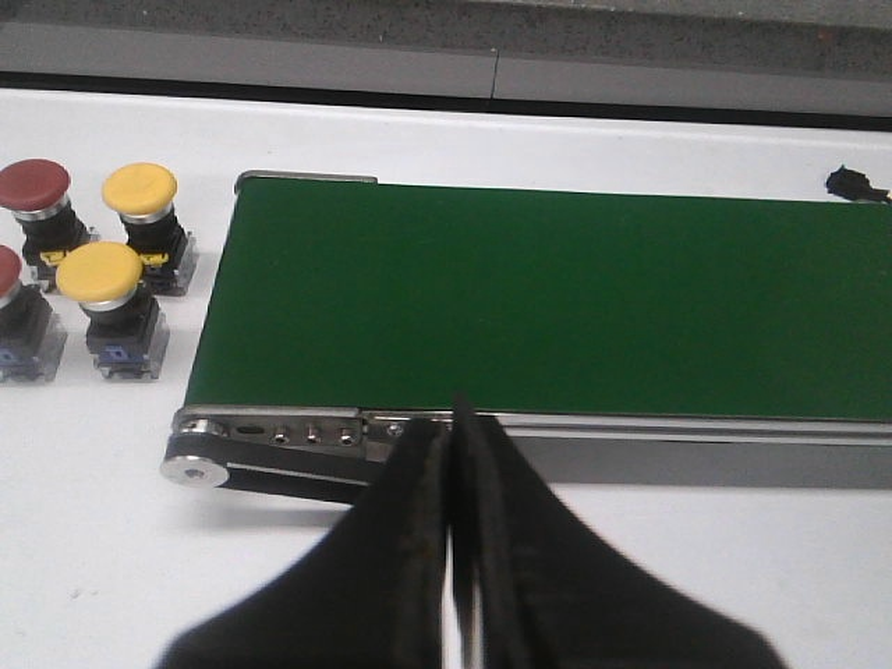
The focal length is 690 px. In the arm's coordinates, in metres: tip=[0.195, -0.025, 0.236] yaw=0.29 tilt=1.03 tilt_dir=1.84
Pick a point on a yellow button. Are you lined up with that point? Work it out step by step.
Yellow button: at (141, 188)
Spot straight below the gripper: below the image
Offset right in the image ≈ -0.155 m
Offset up in the image ≈ 0.236 m
Image right, in the arm's axes = (cos(yaw), sin(yaw)) = (cos(0.29), sin(0.29)) = (0.958, 0.286)
Image up, in the arm's axes = (-sin(yaw), cos(yaw)) = (-0.286, 0.958)
Move = offset right × image right + offset up × image up = -0.155 × (0.958, 0.286) + 0.236 × (-0.286, 0.958) = (-0.216, 0.182) m
New position = tip + move = (0.195, -0.025) + (-0.216, 0.182) = (-0.021, 0.157) m
Distance to move = √((-0.216)² + 0.182²) = 0.282 m
Lined up (within 0.02 m)? 0.282 ≥ 0.02, so no
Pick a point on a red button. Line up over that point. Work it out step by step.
Red button: at (32, 184)
Spot straight below the gripper: below the image
Offset right in the image ≈ -0.211 m
Offset up in the image ≈ 0.233 m
Image right, in the arm's axes = (cos(yaw), sin(yaw)) = (cos(0.29), sin(0.29)) = (0.958, 0.286)
Image up, in the arm's axes = (-sin(yaw), cos(yaw)) = (-0.286, 0.958)
Move = offset right × image right + offset up × image up = -0.211 × (0.958, 0.286) + 0.233 × (-0.286, 0.958) = (-0.269, 0.163) m
New position = tip + move = (0.195, -0.025) + (-0.269, 0.163) = (-0.074, 0.138) m
Distance to move = √((-0.269)² + 0.163²) = 0.315 m
Lined up before moving (within 0.02 m)? 0.315 ≥ 0.02, so no
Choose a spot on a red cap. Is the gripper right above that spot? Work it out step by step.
Red cap: at (10, 264)
Spot straight below the gripper: below the image
Offset right in the image ≈ -0.201 m
Offset up in the image ≈ 0.178 m
Image right, in the arm's axes = (cos(yaw), sin(yaw)) = (cos(0.29), sin(0.29)) = (0.958, 0.286)
Image up, in the arm's axes = (-sin(yaw), cos(yaw)) = (-0.286, 0.958)
Move = offset right × image right + offset up × image up = -0.201 × (0.958, 0.286) + 0.178 × (-0.286, 0.958) = (-0.243, 0.113) m
New position = tip + move = (0.195, -0.025) + (-0.243, 0.113) = (-0.048, 0.088) m
Distance to move = √((-0.243)² + 0.113²) = 0.268 m
Lined up (within 0.02 m)? 0.268 ≥ 0.02, so no
